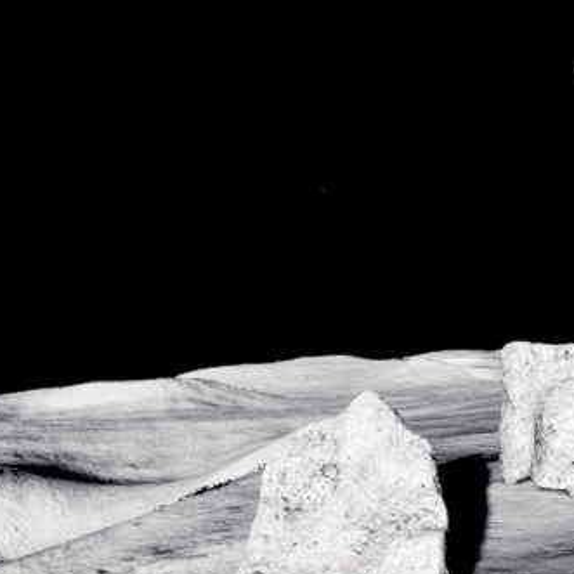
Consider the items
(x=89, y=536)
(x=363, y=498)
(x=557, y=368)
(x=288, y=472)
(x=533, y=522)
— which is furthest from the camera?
(x=89, y=536)

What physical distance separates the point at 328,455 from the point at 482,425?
56.2 metres

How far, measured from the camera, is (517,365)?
24.1 meters

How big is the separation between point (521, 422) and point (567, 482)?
3.32 metres

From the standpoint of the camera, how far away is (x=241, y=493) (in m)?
42.6

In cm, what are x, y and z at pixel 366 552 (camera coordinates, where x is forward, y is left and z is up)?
(1379, -205, -678)

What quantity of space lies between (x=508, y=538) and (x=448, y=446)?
1134 inches

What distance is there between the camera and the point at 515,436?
918 inches

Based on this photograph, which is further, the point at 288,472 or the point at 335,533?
the point at 288,472

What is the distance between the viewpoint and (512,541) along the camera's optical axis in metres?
17.7

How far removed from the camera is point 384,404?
17.9 metres

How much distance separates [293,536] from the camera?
1489 centimetres

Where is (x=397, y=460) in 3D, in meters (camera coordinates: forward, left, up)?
(16.38, -3.36, -5.30)

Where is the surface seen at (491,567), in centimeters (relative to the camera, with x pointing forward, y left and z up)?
(1571, -597, -826)

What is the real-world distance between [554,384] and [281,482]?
11.8 meters

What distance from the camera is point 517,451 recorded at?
2320cm

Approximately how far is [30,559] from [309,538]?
34.5 m

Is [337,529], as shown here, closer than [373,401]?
Yes

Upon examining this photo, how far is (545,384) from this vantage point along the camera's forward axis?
22.1 metres

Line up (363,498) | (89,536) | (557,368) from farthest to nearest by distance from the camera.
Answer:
(89,536) > (557,368) > (363,498)

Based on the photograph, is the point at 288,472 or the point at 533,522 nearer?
the point at 288,472

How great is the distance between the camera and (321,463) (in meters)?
16.9

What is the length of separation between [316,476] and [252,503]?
24.0 meters
